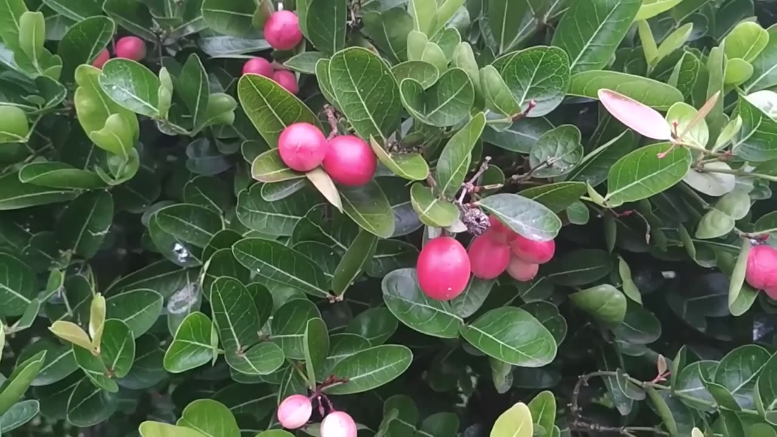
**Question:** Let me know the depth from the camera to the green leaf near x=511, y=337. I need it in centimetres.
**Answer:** Estimated at 36.5 centimetres.

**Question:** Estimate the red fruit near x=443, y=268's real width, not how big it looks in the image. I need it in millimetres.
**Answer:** It's about 19 millimetres across.

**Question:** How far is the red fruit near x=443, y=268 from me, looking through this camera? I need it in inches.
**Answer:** The red fruit near x=443, y=268 sits about 13.4 inches away.

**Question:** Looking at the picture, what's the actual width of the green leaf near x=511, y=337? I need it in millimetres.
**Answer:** About 20 millimetres.

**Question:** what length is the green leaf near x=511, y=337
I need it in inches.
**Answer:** That's around 1.4 inches.

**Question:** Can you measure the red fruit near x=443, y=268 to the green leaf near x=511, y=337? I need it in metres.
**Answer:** I'd say 0.045 metres.

